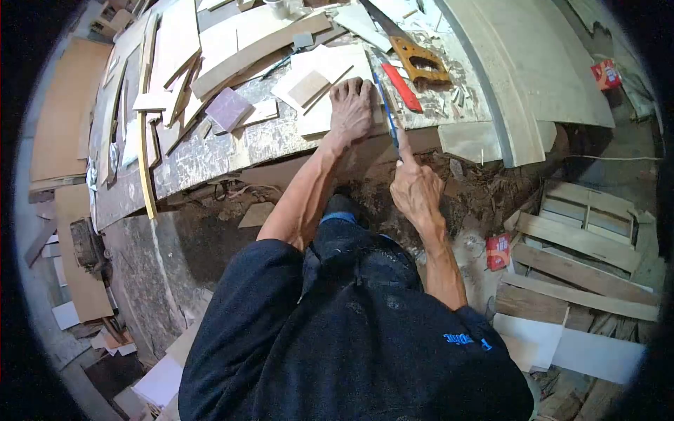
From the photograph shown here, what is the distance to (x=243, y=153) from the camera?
0.438 metres

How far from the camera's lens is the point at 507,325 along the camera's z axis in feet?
3.745

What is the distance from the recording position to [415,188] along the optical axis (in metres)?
0.311

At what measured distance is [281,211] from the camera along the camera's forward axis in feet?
0.959

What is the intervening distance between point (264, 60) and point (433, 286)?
0.599 metres

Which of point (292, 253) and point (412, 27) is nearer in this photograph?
point (292, 253)

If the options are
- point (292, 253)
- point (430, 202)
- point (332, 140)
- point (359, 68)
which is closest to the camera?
point (292, 253)

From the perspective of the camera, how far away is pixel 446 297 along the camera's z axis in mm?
306

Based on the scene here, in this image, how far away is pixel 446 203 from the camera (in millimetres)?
1307

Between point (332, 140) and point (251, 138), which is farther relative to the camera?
point (251, 138)

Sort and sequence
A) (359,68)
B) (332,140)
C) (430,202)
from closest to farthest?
1. (430,202)
2. (332,140)
3. (359,68)

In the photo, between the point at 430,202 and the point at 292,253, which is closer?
the point at 292,253

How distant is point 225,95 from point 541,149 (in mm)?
845

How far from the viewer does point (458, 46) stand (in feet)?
1.373

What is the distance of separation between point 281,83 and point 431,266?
0.472 meters

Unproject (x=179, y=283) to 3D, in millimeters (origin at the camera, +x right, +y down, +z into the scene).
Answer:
(-1540, 695, 1479)

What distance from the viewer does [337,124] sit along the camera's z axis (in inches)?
14.62

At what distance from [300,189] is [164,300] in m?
2.446

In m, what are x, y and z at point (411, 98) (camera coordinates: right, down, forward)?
(0.147, -0.245, 0.416)

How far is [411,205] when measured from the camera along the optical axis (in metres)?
0.316

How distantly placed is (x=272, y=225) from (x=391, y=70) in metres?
0.408

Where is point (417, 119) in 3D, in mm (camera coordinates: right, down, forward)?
(163, -200, 434)

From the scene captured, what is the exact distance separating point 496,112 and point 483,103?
4.2 cm
